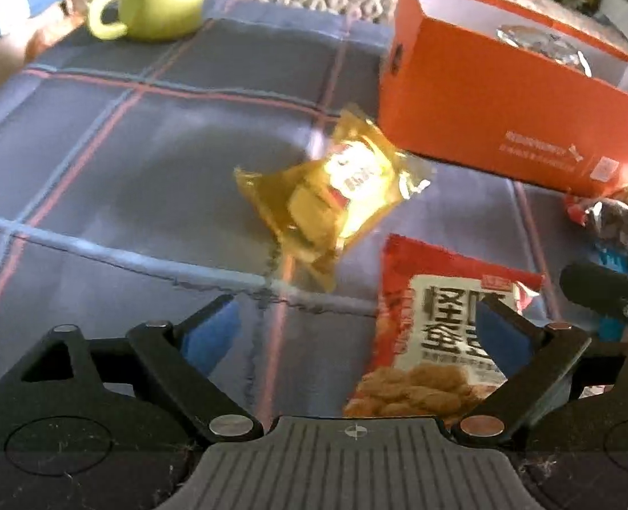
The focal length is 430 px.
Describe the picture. A gripper reaches over a dark plaid cloth holding a shiny gold wrapped item, a red snack packet, an orange box and a yellow-green mug.
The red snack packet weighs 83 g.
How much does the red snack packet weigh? 83 g
depth check: the plaid cloth at x=84, y=163 vs the spot at pixel x=564, y=365, which is farther the plaid cloth at x=84, y=163
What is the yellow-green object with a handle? It looks like a mug.
Say the depth of the spot at pixel x=515, y=256. I need it in cm. roughly 25.4 centimetres
